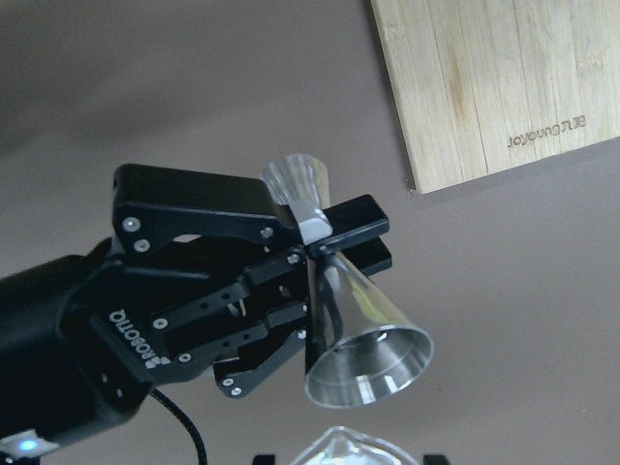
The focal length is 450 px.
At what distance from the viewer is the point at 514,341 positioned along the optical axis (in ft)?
1.61

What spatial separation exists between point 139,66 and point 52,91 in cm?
8.3

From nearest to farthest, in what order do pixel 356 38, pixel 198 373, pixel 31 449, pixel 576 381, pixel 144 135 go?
pixel 31 449, pixel 198 373, pixel 356 38, pixel 144 135, pixel 576 381

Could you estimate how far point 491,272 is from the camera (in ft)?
1.52

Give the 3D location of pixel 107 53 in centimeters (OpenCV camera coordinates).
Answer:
(-17.8, -15.5, 39.0)

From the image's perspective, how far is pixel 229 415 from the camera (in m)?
0.52

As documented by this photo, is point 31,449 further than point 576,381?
No

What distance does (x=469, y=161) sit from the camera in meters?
0.41

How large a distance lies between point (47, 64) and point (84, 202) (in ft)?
0.42

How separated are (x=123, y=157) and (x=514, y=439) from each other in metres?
0.54

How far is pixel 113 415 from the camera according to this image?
0.585ft

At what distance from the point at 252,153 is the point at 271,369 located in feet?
0.80

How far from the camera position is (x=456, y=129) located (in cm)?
39.8

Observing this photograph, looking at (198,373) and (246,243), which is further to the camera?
(198,373)

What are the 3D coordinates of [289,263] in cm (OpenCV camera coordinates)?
(-0.9, 1.3, 18.7)

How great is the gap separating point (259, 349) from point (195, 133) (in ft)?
0.83

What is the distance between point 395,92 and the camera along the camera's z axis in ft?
1.29

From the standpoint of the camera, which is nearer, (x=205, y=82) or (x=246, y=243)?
(x=246, y=243)

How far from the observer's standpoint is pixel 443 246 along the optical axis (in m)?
0.45

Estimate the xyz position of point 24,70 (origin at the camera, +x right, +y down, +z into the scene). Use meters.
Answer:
(-0.253, -0.142, 0.394)

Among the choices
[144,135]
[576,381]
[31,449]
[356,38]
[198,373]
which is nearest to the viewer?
[31,449]

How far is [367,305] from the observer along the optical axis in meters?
0.16

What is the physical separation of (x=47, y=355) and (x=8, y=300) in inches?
1.05
